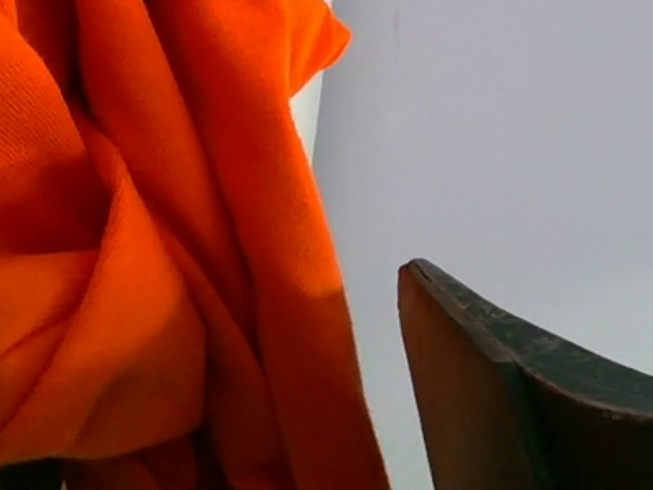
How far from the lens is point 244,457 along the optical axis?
11.7 cm

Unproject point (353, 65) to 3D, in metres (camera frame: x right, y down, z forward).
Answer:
(0.031, -0.207, 0.735)

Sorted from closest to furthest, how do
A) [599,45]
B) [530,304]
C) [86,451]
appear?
[86,451] → [599,45] → [530,304]

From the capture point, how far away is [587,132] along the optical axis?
728mm

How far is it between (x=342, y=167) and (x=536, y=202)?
223 millimetres

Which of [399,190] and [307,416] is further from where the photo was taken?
[399,190]

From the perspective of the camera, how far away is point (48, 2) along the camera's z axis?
10.4 centimetres

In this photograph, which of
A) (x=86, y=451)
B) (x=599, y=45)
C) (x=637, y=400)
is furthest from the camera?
(x=599, y=45)

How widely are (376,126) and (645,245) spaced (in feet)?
1.065

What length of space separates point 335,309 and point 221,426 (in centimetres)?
3.0

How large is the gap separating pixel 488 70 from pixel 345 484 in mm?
679

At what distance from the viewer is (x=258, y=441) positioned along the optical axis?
116 mm

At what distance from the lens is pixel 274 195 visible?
10.6 cm

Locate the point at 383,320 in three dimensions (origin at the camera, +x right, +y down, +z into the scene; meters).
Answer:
(0.067, 0.090, 0.793)

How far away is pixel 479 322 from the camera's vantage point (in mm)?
105

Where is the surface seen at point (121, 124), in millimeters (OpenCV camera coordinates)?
(-34, -20, 103)

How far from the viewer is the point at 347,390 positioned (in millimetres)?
113

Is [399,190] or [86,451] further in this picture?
[399,190]

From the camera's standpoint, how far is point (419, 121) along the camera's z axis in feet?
2.435

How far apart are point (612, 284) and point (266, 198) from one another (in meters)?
0.730

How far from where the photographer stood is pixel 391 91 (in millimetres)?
738

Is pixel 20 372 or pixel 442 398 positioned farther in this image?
pixel 442 398

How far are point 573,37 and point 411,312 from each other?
0.674 meters
